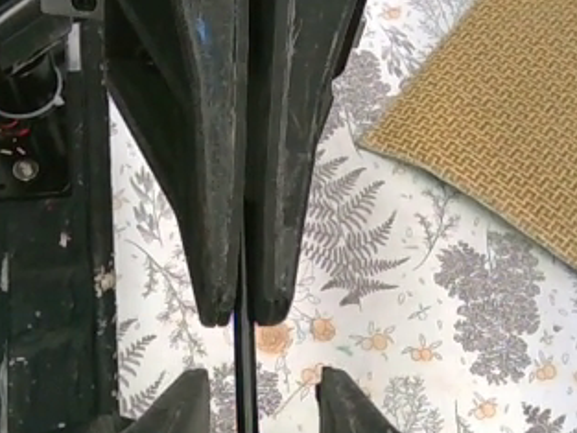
Say the depth of the spot at pixel <133, 216>. Give it in millimetres.
=> Roughly 580 mm.
At what distance from the camera does the spot at pixel <144, 279> appear, in millimetres?
=> 555 mm from the camera.
How do the spot at pixel <270, 94> and the spot at pixel <15, 65> compare, which is closer to the camera?
=> The spot at pixel <270, 94>.
Please give distance of the spot at pixel <144, 279> from the spot at pixel <472, 207>. Give it in millimetres.
=> ~277 mm
Which one is more in the foreground, the spot at pixel <347, 21> or the spot at pixel <472, 207>?
=> The spot at pixel <347, 21> is the nearer one.
Judging from the image, how far is the spot at pixel <133, 216> from the spot at pixel <15, 65>, in millimetres?
=> Around 141 mm.
Tell me how far into the scene the spot at pixel <316, 264> sits, measured from the camera. Give it in millimetres.
=> Roughly 574 mm.
